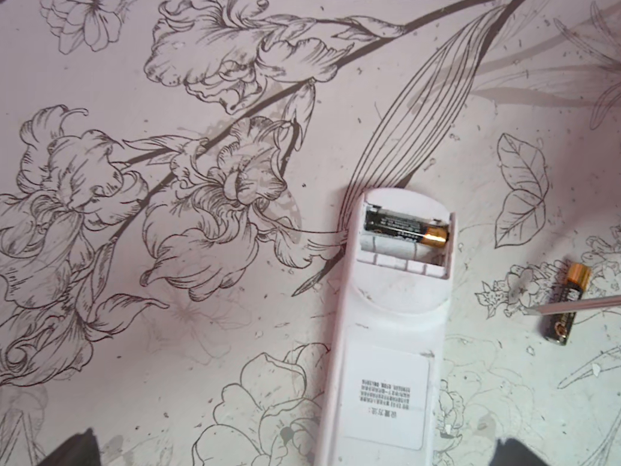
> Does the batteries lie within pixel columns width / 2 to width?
yes
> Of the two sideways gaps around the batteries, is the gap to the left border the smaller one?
no
